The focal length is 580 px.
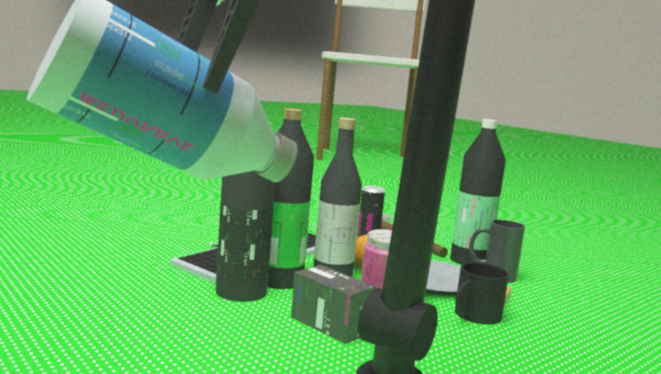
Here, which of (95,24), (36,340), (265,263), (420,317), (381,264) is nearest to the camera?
(95,24)

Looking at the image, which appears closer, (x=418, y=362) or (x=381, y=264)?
(x=418, y=362)

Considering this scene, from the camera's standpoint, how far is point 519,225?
118.9 cm

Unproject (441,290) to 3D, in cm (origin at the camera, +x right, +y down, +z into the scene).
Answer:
(19.8, 18.5, 104.2)

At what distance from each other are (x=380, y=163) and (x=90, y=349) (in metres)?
1.946

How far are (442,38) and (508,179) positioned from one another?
196.7 cm

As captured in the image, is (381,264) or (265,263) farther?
(265,263)

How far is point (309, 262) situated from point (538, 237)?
0.699 metres

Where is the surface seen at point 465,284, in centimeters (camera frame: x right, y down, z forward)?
(21.6, 15.7, 93.3)

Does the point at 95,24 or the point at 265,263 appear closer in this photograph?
the point at 95,24

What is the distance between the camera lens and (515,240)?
114.8 cm

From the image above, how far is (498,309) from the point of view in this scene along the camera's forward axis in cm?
95.5

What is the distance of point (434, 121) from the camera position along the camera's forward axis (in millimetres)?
634

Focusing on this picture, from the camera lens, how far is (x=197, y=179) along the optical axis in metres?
1.891

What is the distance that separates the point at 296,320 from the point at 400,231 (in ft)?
1.049

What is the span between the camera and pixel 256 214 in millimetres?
929

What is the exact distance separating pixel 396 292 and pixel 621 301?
2.232 feet

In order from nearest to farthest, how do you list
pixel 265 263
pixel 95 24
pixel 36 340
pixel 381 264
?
1. pixel 95 24
2. pixel 36 340
3. pixel 381 264
4. pixel 265 263

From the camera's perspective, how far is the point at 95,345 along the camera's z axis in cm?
77.0

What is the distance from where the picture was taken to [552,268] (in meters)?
1.294

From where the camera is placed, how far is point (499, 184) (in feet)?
4.005

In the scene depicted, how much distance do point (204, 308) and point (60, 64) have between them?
68.4 centimetres

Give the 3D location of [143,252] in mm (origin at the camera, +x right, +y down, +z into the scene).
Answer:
(-368, 129, 1145)
